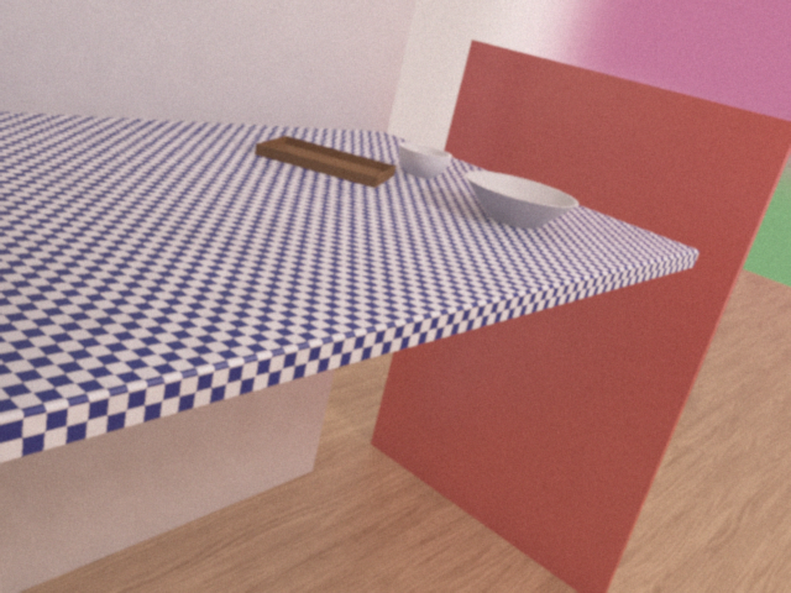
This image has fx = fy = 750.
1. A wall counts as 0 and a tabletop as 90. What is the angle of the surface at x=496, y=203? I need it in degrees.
43 deg
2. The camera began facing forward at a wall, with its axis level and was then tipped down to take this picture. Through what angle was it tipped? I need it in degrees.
21 deg
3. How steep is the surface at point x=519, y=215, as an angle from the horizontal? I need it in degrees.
46 deg
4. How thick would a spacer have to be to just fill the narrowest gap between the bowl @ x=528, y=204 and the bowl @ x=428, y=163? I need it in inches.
3.7 inches
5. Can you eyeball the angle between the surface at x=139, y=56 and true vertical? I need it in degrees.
0 deg
